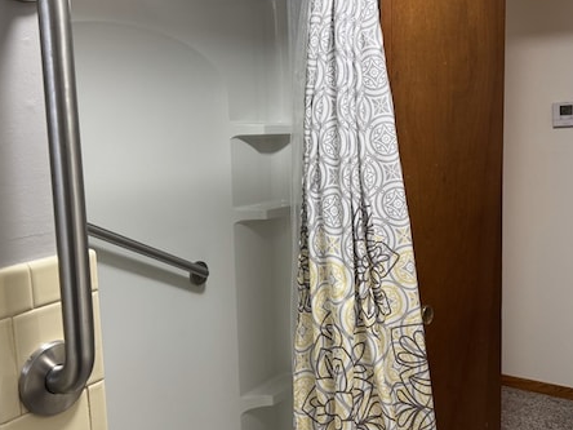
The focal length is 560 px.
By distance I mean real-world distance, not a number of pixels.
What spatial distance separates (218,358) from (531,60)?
184 cm

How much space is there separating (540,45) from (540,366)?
57.6 inches

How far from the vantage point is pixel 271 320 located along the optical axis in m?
2.24

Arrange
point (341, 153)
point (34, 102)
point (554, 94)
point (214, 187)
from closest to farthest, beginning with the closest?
1. point (34, 102)
2. point (341, 153)
3. point (214, 187)
4. point (554, 94)

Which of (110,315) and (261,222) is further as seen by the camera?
(261,222)

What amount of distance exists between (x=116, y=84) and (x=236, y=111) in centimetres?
50

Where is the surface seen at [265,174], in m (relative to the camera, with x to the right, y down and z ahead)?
(-0.08, -0.15, 2.12)

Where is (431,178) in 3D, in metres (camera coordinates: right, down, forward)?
(0.35, -0.09, 1.33)

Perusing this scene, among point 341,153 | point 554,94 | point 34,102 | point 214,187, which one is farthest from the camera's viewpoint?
point 554,94

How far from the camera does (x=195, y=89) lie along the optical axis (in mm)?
1853

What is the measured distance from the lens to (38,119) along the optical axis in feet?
1.88

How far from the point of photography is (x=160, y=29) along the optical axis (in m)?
1.73

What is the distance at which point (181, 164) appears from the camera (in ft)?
6.01

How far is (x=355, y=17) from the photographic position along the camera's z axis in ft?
4.09

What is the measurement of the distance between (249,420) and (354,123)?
4.56 ft

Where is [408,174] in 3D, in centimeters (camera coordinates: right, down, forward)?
(28, -9, 127)

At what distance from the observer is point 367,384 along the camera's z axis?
1268mm

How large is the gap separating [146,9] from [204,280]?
2.94 ft

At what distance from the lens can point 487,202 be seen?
1.58m

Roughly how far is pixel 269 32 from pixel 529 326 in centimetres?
177

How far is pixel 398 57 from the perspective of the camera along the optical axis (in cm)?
123

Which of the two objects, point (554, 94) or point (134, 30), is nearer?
point (134, 30)

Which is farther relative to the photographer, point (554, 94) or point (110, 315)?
point (554, 94)
